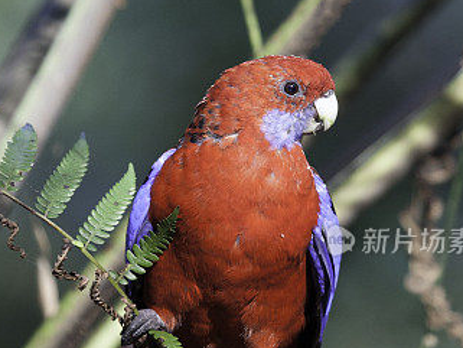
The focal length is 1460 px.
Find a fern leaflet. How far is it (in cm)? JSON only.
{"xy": [64, 181], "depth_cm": 59.0}
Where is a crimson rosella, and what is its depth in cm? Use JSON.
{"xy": [238, 334], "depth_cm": 80.4}
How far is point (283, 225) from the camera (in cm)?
74.7
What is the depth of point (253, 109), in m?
0.715
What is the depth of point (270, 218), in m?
0.744
